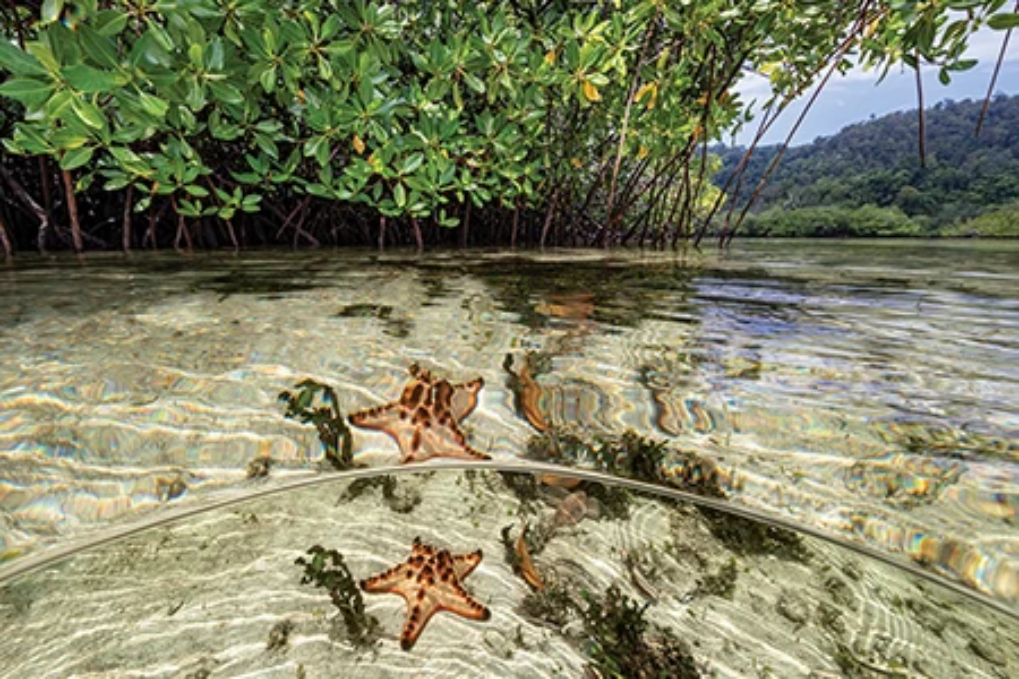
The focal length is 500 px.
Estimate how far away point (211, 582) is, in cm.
53.4
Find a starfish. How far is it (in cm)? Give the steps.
Location: (426, 417)
Edge pixels: (349, 419), (472, 410)
Size in pixels = √((472 − 349)² + (419 − 410)²) = 123 px
Actual size ≈ 17.0 cm
Distance = focal length × actual size ÷ size in pixels = 500 × 17.0 ÷ 123 = 69.1 cm
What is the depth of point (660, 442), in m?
0.66
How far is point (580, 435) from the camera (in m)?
0.69
